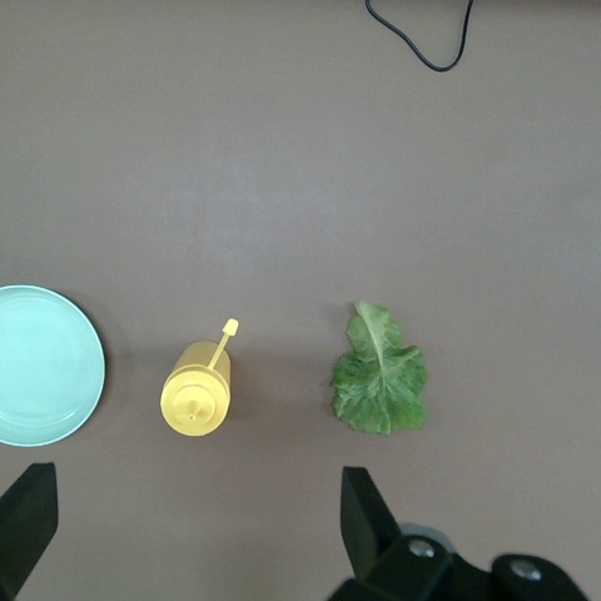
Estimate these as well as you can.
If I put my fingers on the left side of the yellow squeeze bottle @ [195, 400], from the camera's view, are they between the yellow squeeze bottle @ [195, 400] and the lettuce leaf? no
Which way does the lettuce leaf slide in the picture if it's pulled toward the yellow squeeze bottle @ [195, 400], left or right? left
